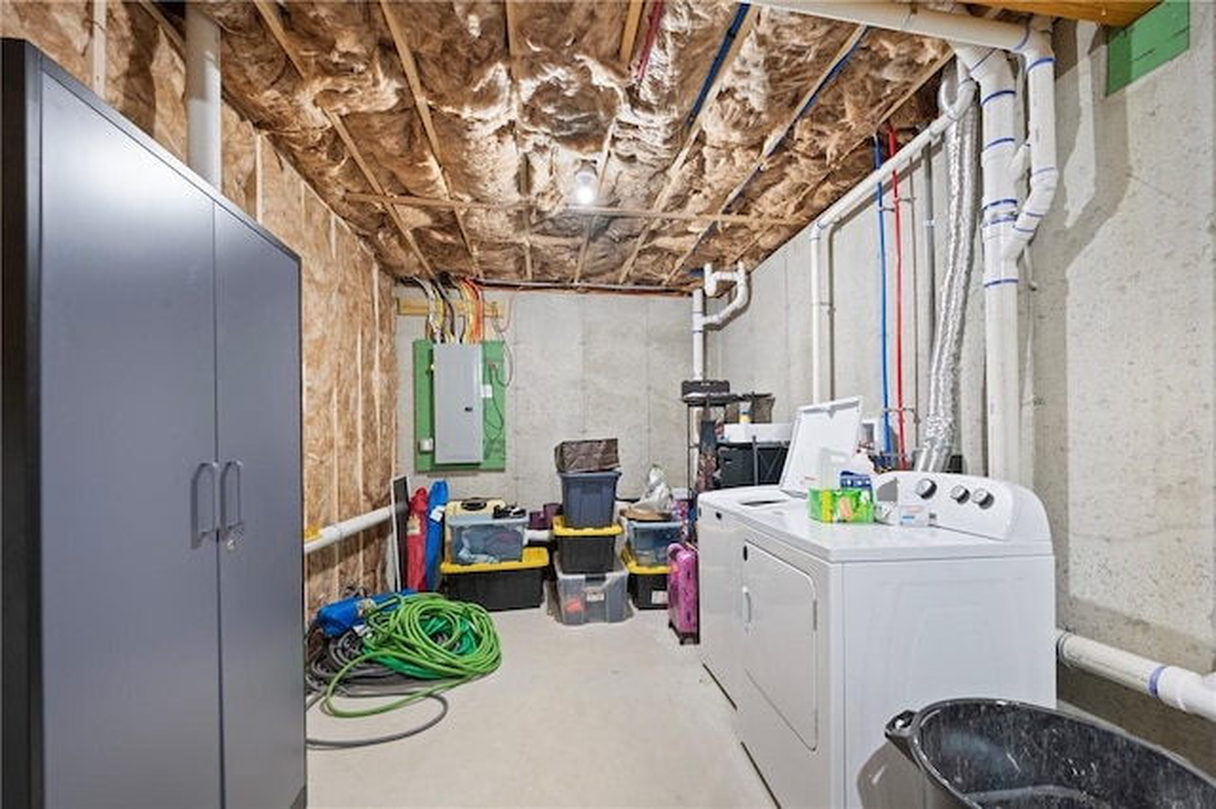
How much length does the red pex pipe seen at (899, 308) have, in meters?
close to 1.31 m
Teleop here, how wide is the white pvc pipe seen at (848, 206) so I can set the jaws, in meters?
Something like 0.07 m.
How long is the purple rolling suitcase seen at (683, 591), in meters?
0.47 m end to end.
